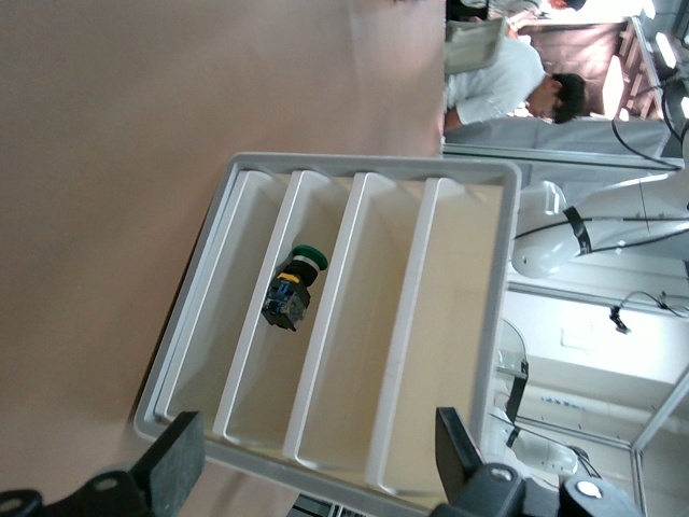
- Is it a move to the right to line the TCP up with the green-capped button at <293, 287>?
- no
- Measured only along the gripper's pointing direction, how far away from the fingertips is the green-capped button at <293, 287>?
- 0.218 meters
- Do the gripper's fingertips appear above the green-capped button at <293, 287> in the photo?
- no
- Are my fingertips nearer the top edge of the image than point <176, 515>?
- yes
